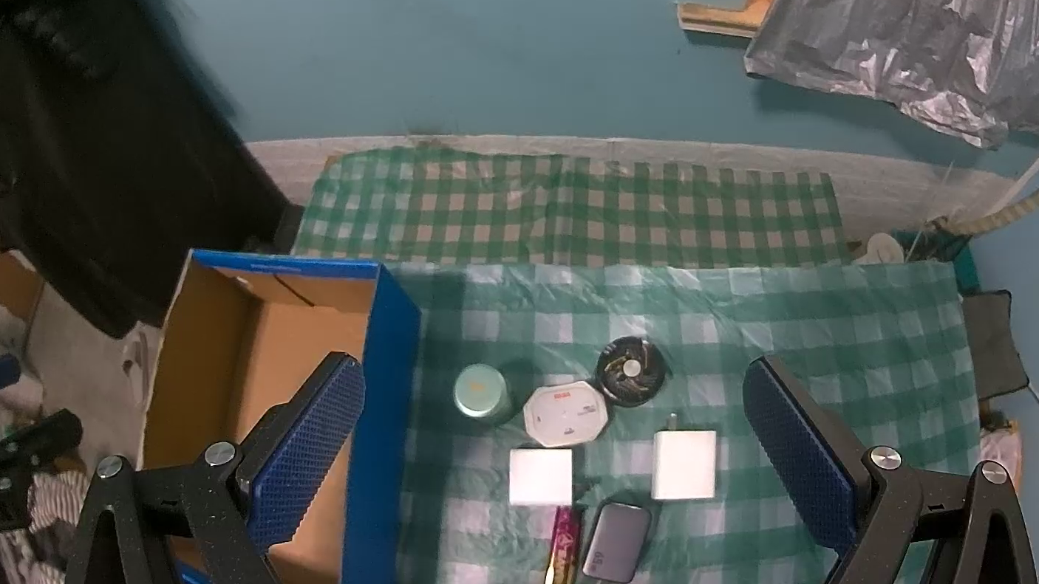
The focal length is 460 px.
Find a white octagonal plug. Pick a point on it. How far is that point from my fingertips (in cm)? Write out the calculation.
Where the fingertips would meet: at (557, 355), depth ≈ 12.9 cm
White octagonal plug: at (567, 413), depth ≈ 35.5 cm
Ahead = object depth − fingertip depth = 35.5 − 12.9 = 22.6 cm
Right of the fingertips ≈ 1.0 cm
Down from the fingertips ≈ 11.5 cm
Straight-line distance = √(ahead² + right² + down²) = √(22.6² + 1.0² + 11.5²) = 25.4 cm
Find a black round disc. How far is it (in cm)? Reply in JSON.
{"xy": [632, 379], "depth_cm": 36.3}
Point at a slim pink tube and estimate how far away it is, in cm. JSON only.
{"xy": [564, 546], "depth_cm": 30.5}
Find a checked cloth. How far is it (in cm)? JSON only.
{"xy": [830, 329], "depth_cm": 39.1}
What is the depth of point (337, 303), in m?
0.415
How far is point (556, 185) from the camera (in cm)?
88.3
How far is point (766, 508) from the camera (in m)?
0.314
